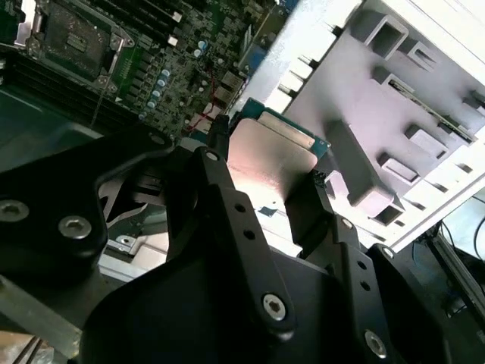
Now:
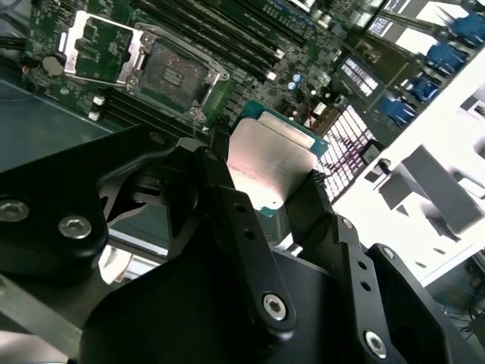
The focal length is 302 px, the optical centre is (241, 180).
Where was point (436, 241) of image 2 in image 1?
[373, 227]
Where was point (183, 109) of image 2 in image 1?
[92, 77]
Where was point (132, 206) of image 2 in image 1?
on the gripper
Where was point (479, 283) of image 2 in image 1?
[453, 284]
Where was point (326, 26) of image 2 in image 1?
out of view
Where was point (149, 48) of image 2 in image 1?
[47, 9]
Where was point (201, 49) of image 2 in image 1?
[102, 12]
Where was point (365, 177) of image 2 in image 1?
hidden
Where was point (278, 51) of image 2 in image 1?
[175, 13]
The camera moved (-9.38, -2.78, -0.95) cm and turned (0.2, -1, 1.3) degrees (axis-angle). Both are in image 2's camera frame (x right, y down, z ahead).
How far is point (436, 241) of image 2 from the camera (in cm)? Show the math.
Same point in image 1: (373, 227)
Lens distortion: small
With the camera's turn undone = (373, 227) rotated by (-0.2, 1, -1.3) degrees = (380, 225)
Parallax in x = 380 - 436 = -56 px
Pixels from centre = 380 - 241 = 139 px
Depth = (focal length * move right - pixels from centre * move ahead) / parallax = (302 * (-9.38) - 139 * (-0.95)) / (-56) = (-2832.76 - (-132.05)) / (-56) = -2700.71 / (-56) = 48.2 cm
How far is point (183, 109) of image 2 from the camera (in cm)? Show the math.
Same point in image 1: (92, 77)
Lens distortion: small
With the camera's turn undone = (92, 77) rotated by (-0.2, 1, -1.3) degrees = (96, 82)
Parallax in x = 96 - 183 = -87 px
Pixels from centre = 96 - 241 = -145 px
Depth = (focal length * move right - pixels from centre * move ahead) / parallax = (302 * (-9.38) - (-145) * (-0.95)) / (-87) = (-2832.76 - 137.75) / (-87) = -2970.51 / (-87) = 34.1 cm
